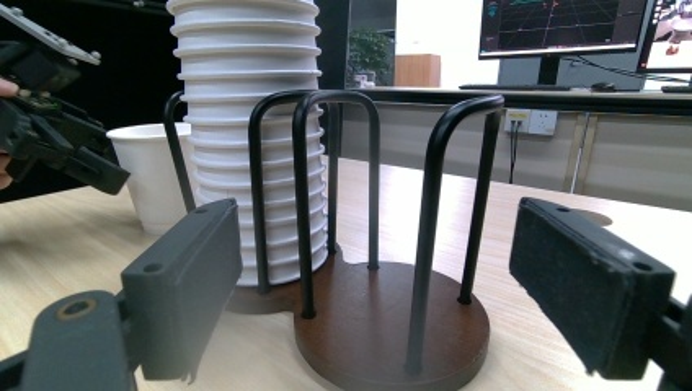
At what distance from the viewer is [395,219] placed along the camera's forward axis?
14.34 inches

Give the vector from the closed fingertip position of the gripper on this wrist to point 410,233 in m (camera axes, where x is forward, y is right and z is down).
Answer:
(0.216, 0.051, 0.029)

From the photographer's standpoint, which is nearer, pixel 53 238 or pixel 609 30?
pixel 53 238

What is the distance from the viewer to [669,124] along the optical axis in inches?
43.48

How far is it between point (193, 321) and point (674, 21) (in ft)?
5.911

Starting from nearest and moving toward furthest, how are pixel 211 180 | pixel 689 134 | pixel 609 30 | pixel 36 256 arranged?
pixel 211 180, pixel 36 256, pixel 689 134, pixel 609 30

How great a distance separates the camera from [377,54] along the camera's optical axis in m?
2.359

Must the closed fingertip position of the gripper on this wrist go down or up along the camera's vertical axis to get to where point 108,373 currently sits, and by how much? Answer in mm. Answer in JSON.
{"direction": "down", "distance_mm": 17}

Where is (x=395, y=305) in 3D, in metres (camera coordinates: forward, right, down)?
(0.201, 0.029, 0.063)

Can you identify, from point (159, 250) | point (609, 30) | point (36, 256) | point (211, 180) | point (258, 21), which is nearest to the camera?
point (159, 250)

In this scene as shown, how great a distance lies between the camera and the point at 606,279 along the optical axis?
6.9cm

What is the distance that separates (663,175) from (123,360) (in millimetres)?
1528

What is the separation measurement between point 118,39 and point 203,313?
1273 millimetres

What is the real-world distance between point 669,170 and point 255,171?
1442 mm

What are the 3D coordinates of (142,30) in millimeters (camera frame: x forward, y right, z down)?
(1117, -642, -524)

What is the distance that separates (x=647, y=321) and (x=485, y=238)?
0.259m

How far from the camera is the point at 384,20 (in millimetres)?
2271

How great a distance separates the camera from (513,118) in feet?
4.355

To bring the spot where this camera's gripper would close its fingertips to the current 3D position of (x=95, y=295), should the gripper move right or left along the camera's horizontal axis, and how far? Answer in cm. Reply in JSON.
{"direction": "left", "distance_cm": 5.4}

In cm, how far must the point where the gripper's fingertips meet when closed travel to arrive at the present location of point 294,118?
7.6

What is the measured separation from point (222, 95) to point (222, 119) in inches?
0.50

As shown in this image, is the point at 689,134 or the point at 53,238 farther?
the point at 689,134

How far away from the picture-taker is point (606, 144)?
1.218 m

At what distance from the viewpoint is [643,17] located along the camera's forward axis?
4.345 ft

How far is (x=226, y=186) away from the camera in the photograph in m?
0.200

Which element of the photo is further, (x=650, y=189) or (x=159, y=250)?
(x=650, y=189)

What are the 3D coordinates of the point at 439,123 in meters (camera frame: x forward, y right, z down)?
(0.120, 0.032, -0.024)
